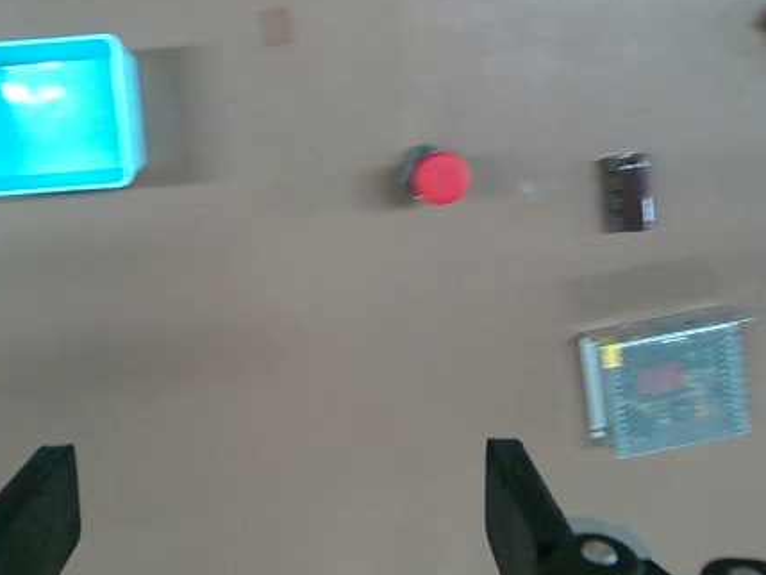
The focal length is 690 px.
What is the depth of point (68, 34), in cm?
55.3
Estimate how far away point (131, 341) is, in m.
0.583
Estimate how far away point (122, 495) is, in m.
0.598
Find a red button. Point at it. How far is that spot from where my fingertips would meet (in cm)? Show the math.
Where the fingertips would meet: pixel (285, 458), depth ≈ 16.4 cm
Red button: pixel (440, 181), depth ≈ 50.0 cm
Forward = object depth - fingertip depth = 50.0 - 16.4 = 33.6 cm
Right of the fingertips ≈ 9.1 cm
Down from the fingertips ≈ -7.4 cm
Total distance = √(forward² + right² + down²) = √(33.6² + 9.1² + (-7.4)²) = 35.6 cm
